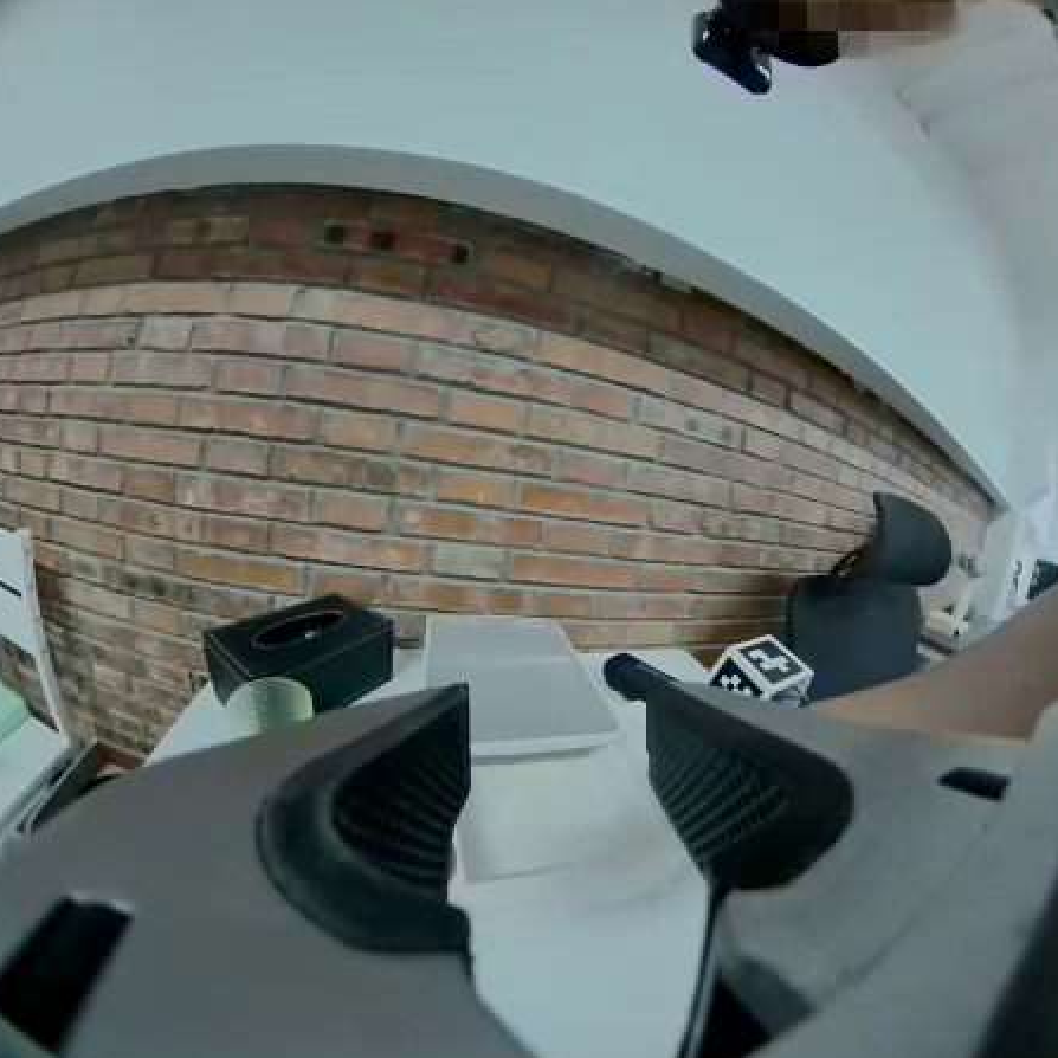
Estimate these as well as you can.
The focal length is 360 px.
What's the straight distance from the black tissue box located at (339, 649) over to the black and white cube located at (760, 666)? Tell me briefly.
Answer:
17.3 in or so.
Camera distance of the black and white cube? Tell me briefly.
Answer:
About 11.5 in.
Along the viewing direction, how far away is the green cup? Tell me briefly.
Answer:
It's 9.5 in away.
